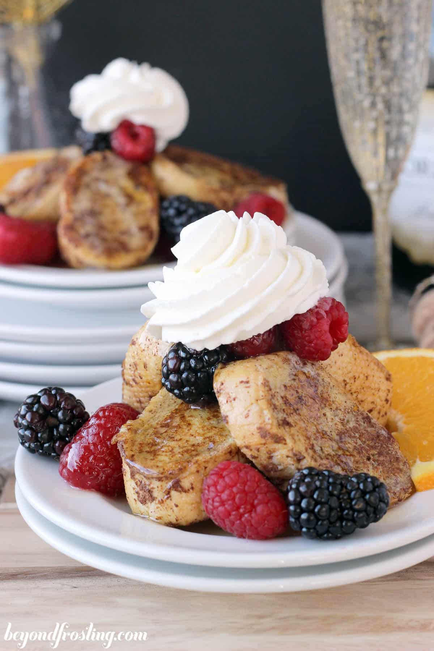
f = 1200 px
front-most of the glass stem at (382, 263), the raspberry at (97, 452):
The raspberry.
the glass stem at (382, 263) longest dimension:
7.7 cm.
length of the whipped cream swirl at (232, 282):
5.5 cm.
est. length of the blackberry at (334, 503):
2.7 cm.
